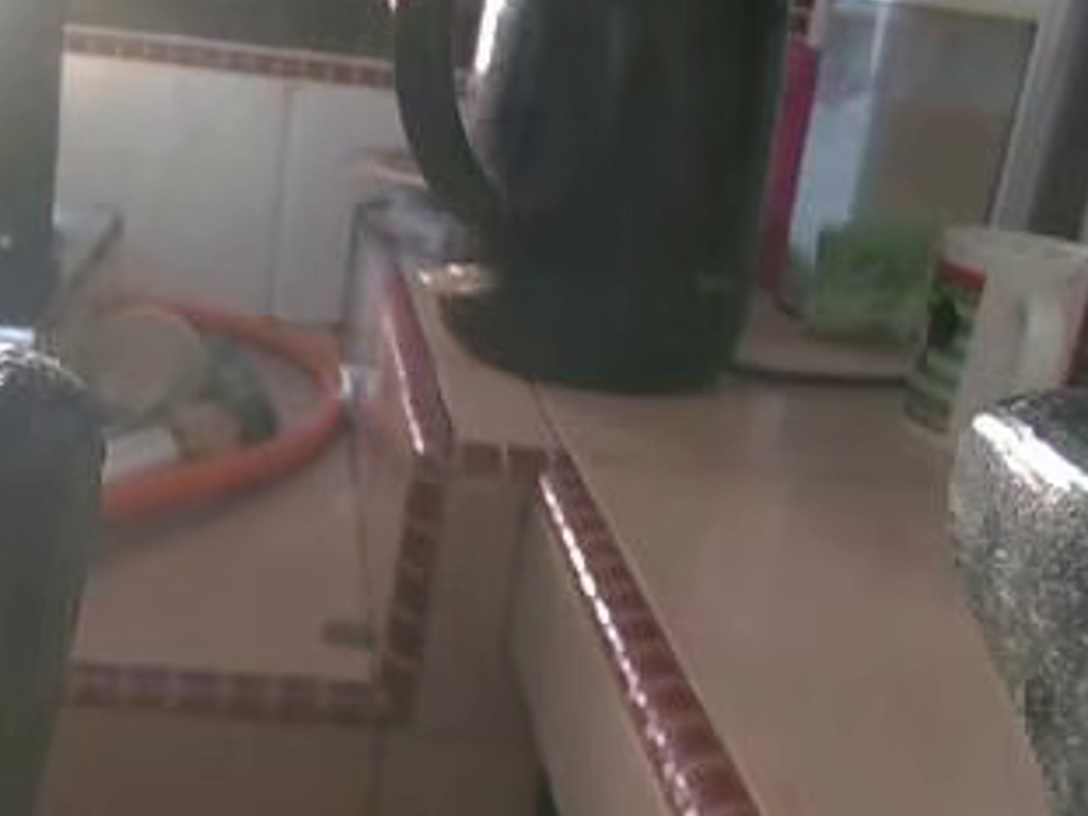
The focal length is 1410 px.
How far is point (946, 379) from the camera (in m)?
0.607
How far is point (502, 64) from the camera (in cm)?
60.9
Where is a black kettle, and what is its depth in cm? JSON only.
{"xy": [606, 54], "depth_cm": 59.9}
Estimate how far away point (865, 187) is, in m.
0.776
